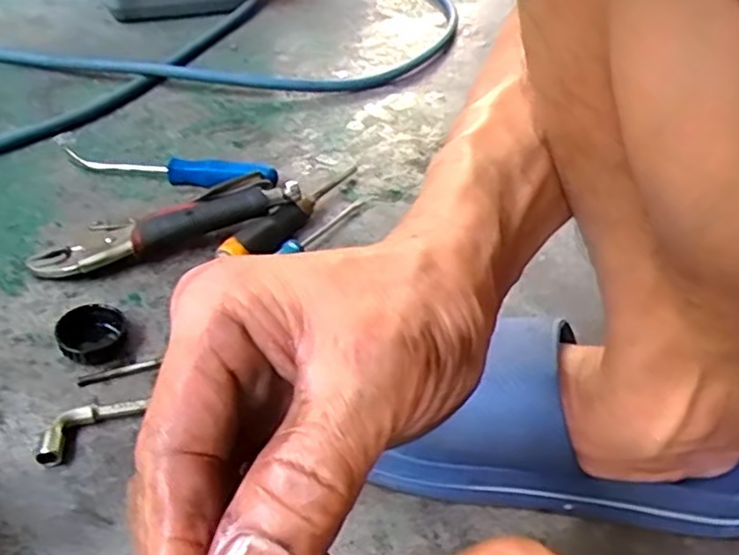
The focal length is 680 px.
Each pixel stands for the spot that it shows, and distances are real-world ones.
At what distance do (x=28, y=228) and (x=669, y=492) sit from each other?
51.5 cm

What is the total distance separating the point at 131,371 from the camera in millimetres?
459

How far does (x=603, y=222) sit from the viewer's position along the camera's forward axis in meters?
0.279

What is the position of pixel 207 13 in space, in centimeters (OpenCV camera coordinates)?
(-21.9, -35.5, 91.0)

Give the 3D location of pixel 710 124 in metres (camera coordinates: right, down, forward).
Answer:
(0.092, -0.041, 0.183)

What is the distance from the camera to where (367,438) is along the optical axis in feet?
0.516

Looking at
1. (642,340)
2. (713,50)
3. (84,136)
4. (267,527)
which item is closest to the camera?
(267,527)

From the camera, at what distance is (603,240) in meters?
0.292

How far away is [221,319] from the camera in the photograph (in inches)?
6.74

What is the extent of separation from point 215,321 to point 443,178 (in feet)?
0.354

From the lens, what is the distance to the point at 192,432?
0.163 metres

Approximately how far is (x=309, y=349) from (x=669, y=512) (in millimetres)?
320

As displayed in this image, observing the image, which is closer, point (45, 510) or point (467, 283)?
point (467, 283)

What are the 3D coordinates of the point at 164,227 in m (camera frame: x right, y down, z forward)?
(-0.163, -0.039, 0.535)

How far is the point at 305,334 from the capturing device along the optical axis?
172 millimetres

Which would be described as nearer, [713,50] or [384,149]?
[713,50]

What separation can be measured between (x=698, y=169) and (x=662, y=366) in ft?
0.535

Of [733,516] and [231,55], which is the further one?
[231,55]

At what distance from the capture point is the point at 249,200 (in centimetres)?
55.9

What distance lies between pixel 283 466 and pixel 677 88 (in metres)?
0.141

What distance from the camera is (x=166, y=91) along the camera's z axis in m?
0.753

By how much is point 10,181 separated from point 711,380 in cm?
57.2

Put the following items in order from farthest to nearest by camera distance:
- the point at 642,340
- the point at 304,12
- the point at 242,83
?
the point at 304,12 > the point at 242,83 > the point at 642,340
